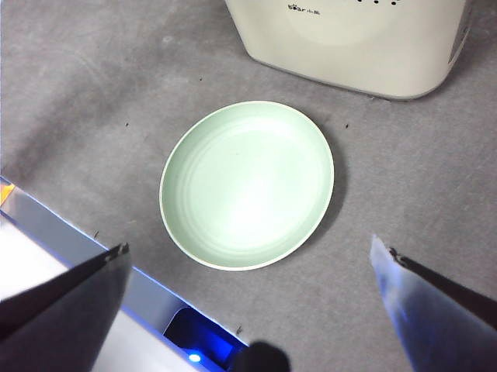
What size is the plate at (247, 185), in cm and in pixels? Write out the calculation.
True size ≈ 19.7 cm
Opposite edges: (181, 251), (311, 121)
Size in the image = √((311 - 181)² + (251 - 121)²) = 184 px
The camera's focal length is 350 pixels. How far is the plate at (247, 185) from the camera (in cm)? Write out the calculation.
Distance = focal length · true size / size in the image = 350 · 19.7 / 184 = 37.5 cm
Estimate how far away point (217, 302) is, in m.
0.363
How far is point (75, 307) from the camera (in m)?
0.094
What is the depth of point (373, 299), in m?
0.324
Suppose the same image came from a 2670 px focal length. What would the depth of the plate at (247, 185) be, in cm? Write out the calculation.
Distance = focal length · true size / size in the image = 2670 · 19.7 / 184 = 285.9 cm
